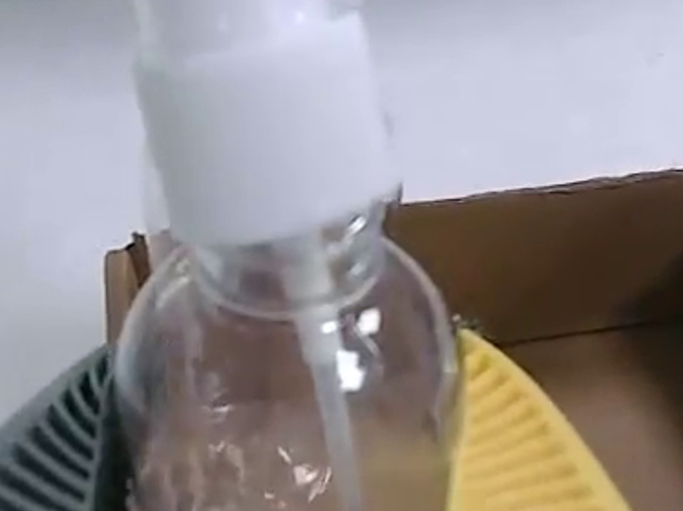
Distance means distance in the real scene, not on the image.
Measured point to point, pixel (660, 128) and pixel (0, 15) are 0.270m apart.
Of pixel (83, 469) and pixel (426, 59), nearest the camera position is pixel (83, 469).
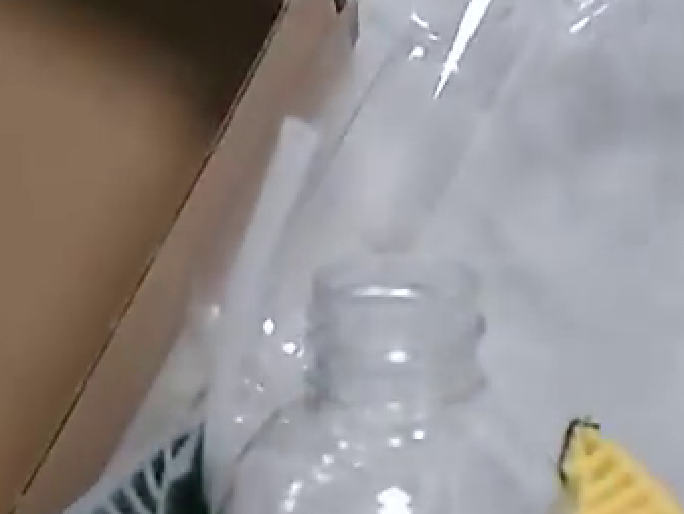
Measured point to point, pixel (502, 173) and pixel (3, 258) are 0.113m apart.
